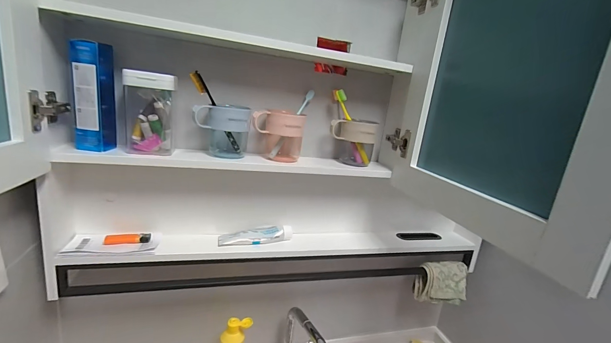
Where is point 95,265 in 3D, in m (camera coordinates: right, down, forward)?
(-0.404, 0.182, 0.566)

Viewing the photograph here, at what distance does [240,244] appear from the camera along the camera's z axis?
0.655 meters

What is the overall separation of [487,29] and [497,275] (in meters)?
0.597

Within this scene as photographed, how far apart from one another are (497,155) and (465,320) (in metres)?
0.620

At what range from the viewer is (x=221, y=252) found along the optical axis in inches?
25.04

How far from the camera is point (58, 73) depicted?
50.6 centimetres

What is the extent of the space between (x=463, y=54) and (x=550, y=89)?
0.221 meters

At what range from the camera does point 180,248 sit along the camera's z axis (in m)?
0.612

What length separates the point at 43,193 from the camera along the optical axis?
0.500 m

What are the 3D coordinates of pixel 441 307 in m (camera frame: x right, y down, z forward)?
(0.436, 0.438, 0.946)

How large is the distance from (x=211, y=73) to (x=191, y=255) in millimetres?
405

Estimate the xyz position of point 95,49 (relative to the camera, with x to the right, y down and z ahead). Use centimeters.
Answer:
(-34.6, -20.3, 48.6)

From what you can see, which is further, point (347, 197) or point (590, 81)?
point (347, 197)

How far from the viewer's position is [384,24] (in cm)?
68.0

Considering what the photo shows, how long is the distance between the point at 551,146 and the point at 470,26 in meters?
0.297

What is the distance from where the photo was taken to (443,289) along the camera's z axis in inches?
31.05

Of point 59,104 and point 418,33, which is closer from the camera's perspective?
point 59,104

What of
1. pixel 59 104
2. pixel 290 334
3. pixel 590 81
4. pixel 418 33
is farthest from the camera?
pixel 290 334

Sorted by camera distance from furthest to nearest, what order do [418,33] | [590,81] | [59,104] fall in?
[418,33] → [59,104] → [590,81]

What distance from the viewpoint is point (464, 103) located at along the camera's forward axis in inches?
22.95

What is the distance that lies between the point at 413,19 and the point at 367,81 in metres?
0.160

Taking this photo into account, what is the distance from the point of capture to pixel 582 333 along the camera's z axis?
0.578m

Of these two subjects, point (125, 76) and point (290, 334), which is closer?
point (125, 76)
